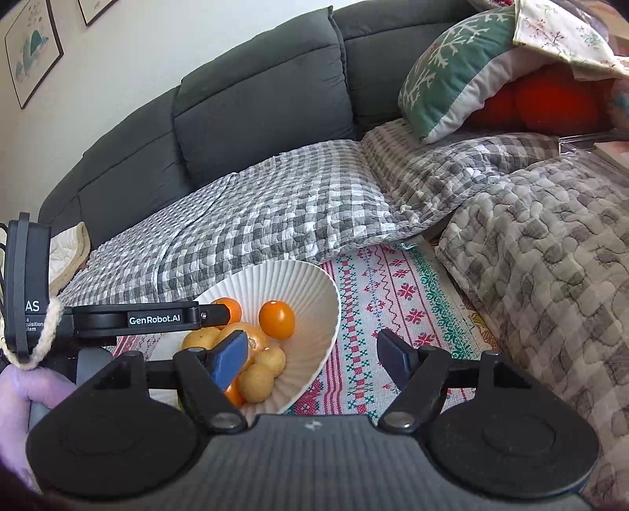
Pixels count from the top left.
If arms enter from the left and right edges of the photo and the nearer arm always does the grasp, should the right arm take the cloth at (536, 249)?
A. no
B. yes
Answer:
B
For someone standing in front of the camera and facing it, is the cloth at (536, 249) to their right or left?
A. left
B. right
Answer:
A
